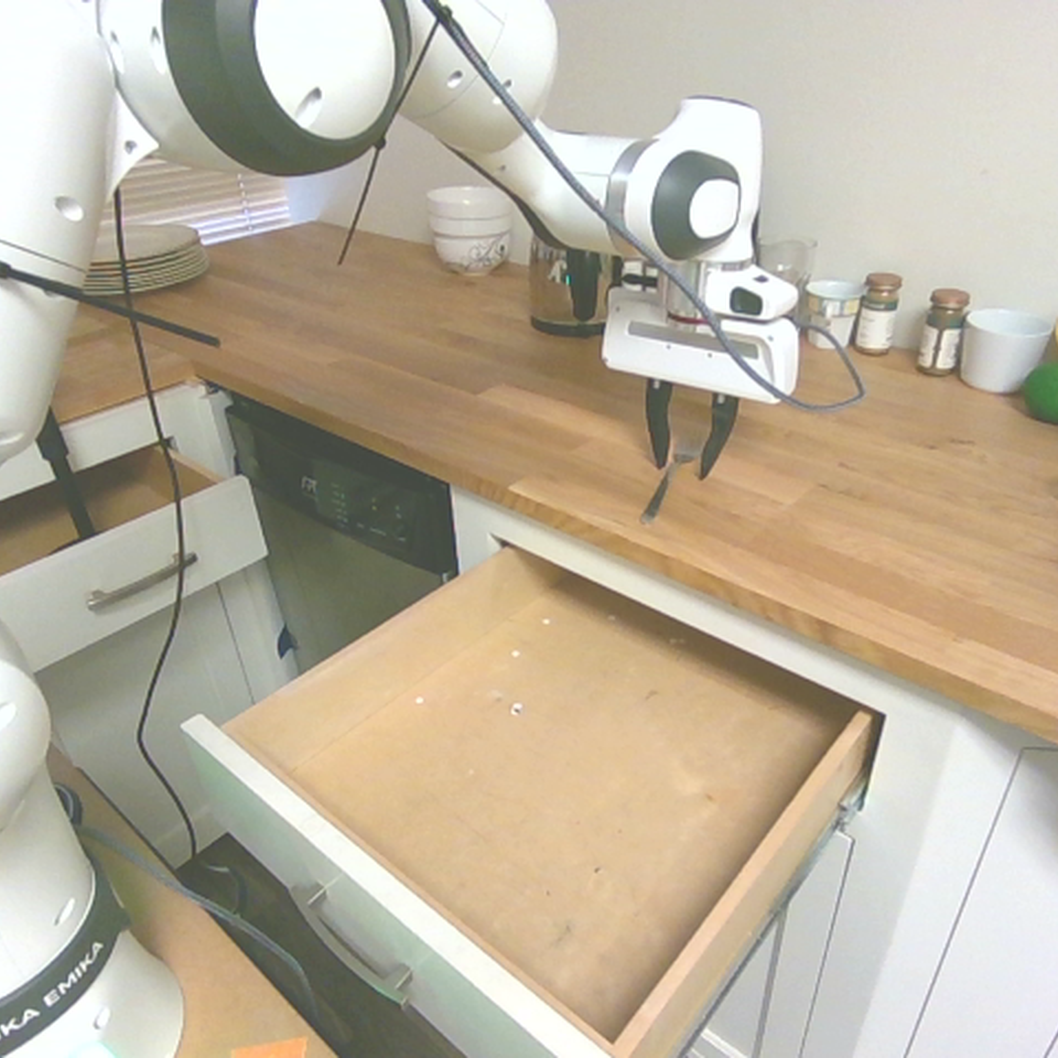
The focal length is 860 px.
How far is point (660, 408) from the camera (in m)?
0.880
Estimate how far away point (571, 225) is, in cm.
73.0
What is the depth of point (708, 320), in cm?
80.1
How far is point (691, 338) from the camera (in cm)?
82.6
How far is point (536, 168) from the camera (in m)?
0.706
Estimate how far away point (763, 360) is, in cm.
78.9
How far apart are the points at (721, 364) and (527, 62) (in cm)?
37.5
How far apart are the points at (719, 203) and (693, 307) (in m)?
0.107
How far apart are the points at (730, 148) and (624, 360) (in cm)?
22.8
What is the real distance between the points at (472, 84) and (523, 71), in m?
0.033
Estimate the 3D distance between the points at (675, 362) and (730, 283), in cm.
10.3
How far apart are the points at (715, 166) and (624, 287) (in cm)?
19.6
